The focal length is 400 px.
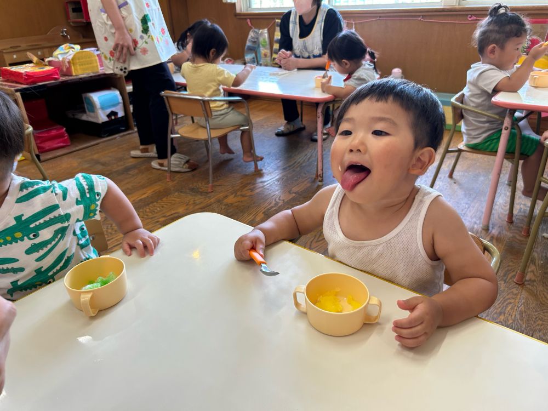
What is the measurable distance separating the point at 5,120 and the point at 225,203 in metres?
1.91

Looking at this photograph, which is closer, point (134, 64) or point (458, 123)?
point (458, 123)

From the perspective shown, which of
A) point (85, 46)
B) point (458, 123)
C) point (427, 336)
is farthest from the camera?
point (85, 46)

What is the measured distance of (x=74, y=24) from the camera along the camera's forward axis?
4.66 m

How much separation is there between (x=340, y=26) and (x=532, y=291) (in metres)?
2.71

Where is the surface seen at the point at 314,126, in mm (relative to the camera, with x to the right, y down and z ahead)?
(424, -828, 4250)

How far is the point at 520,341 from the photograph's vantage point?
0.62m

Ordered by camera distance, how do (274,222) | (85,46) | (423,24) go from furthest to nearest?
(85,46)
(423,24)
(274,222)

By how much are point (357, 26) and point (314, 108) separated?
3.26 feet

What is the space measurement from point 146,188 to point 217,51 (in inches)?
44.9

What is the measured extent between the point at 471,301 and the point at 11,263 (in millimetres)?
971

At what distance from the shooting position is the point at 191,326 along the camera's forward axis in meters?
0.68

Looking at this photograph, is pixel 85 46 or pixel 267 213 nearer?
pixel 267 213

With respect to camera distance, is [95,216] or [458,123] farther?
[458,123]

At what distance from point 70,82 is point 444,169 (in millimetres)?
3369

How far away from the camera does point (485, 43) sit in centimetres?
225

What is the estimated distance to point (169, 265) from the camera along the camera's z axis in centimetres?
85

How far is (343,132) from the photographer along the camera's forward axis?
845 mm

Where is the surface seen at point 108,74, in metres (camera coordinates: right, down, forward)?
(-1.60, -1.27, 3.92)

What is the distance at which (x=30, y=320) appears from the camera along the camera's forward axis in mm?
708

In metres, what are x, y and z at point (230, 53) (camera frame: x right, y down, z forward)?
(-0.60, -2.12, 5.65)

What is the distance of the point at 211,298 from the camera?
74 centimetres

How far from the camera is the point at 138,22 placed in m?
2.88
